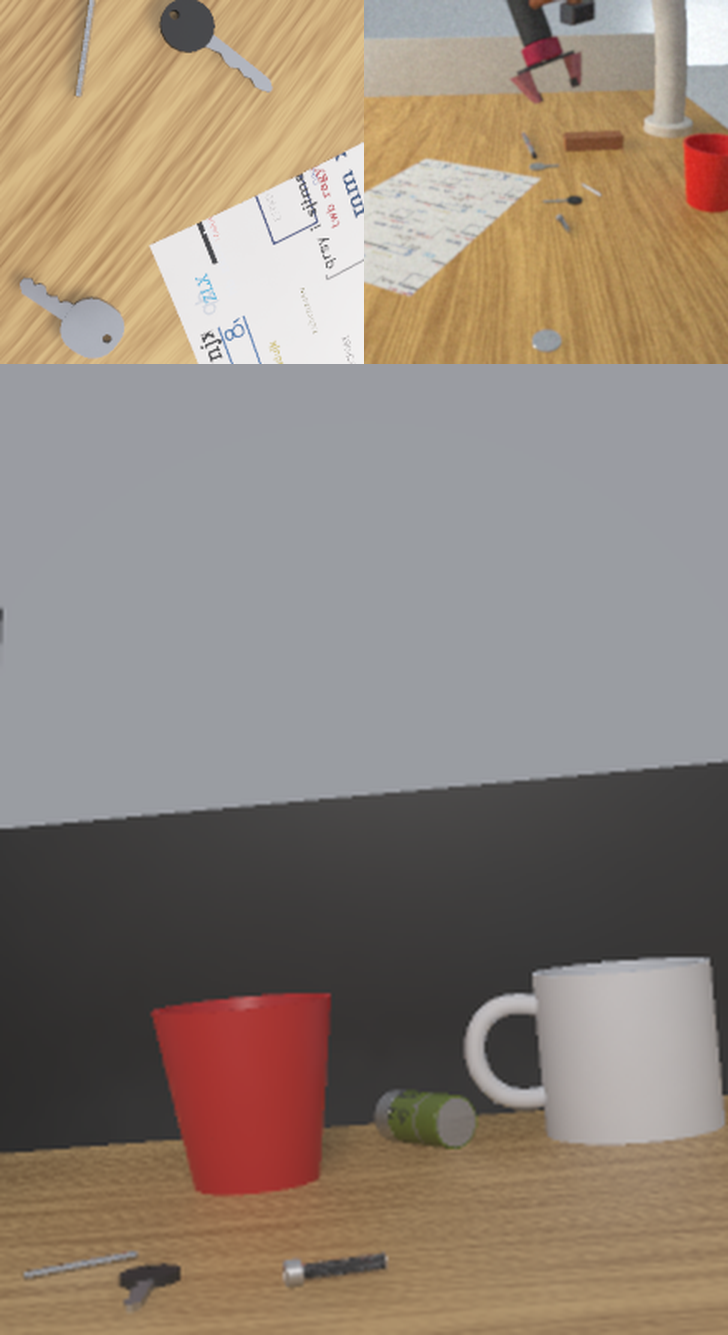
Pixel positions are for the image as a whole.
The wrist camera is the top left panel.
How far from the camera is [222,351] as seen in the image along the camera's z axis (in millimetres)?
236

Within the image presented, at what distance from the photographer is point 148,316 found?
0.228m

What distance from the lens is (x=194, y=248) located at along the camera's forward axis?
0.749 feet

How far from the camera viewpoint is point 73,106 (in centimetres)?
21.5

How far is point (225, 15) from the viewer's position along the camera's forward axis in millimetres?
222

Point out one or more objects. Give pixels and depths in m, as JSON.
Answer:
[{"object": "key", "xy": [80, 320], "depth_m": 0.221}]

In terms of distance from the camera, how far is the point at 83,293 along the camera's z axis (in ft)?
0.731

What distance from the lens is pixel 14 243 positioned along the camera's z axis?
216 millimetres

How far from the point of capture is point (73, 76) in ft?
0.701
